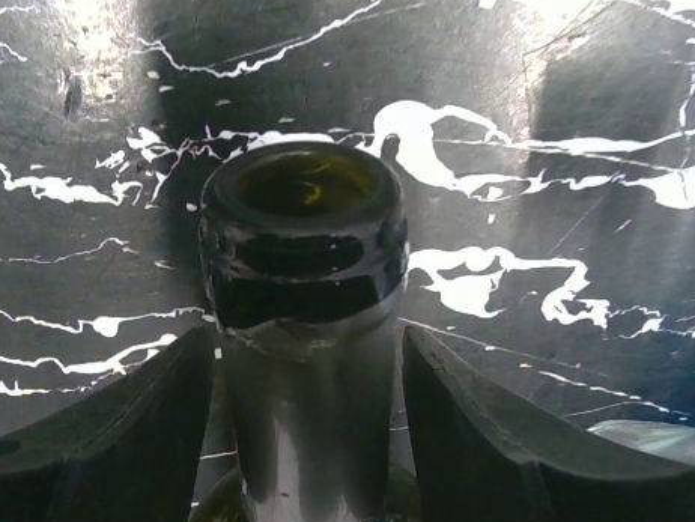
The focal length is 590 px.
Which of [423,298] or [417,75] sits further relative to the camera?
[423,298]

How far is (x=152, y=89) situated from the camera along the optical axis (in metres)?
0.123

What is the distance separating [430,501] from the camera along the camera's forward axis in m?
0.108

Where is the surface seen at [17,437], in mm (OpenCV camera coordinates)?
(-45, 24, 76)

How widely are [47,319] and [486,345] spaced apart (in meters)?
0.123

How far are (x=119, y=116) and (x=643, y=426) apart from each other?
18.8 cm

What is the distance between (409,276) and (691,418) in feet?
0.402

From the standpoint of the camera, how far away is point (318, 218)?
0.100 m

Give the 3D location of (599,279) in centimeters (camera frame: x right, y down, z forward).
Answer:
(7.0, 0.5, 16.8)

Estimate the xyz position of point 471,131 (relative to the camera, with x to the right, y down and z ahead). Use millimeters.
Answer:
(29, -30, 139)

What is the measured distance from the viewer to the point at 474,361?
179 millimetres

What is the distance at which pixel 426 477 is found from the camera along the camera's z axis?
0.369 feet

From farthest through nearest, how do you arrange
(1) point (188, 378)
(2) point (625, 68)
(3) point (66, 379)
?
(3) point (66, 379) > (2) point (625, 68) > (1) point (188, 378)

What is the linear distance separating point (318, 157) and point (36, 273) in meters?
0.080

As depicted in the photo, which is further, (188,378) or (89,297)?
(89,297)

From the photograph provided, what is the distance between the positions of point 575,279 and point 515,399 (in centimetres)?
7.9

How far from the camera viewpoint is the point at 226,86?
125 mm

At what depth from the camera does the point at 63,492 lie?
0.185ft

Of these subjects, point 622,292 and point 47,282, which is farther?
point 622,292

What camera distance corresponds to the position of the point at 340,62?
0.126 meters

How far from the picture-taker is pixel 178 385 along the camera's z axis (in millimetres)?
105

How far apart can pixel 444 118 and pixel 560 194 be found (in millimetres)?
38

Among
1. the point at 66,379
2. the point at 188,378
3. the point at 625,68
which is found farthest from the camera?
the point at 66,379
